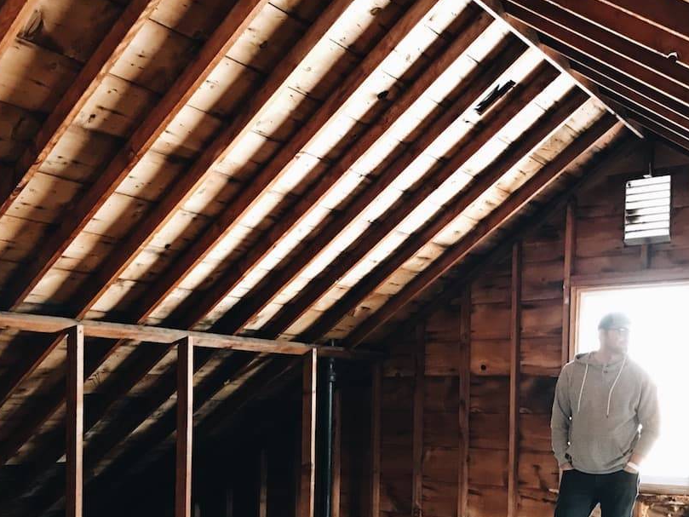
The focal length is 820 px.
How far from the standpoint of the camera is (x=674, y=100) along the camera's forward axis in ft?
10.9

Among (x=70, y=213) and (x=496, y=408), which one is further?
(x=496, y=408)

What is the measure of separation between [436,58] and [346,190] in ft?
2.82

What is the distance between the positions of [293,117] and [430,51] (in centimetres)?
66

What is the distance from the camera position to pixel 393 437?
19.6 ft

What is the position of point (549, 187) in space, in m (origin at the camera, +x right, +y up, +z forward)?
(1.32, 0.45, 5.34)

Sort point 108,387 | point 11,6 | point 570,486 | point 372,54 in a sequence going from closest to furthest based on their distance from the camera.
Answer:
point 11,6 < point 372,54 < point 570,486 < point 108,387

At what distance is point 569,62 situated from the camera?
3.93 m

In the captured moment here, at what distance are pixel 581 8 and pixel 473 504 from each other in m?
3.77

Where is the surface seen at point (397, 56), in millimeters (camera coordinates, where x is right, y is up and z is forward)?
(221, 846, 3513)

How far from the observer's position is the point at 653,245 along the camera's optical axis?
5.12 meters

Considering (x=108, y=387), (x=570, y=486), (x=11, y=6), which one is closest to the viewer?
(x=11, y=6)

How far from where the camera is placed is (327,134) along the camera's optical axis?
3.76 metres

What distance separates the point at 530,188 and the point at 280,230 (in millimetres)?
1684

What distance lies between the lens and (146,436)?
19.0ft

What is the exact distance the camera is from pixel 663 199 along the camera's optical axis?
511cm

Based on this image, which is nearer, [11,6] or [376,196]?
[11,6]

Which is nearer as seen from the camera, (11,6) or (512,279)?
(11,6)

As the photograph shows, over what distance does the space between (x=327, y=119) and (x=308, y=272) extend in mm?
1313

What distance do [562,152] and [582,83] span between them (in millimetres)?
901

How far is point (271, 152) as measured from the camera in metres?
3.73

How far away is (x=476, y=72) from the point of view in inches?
153

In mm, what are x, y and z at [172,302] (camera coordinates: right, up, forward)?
(-948, -245, 4511)
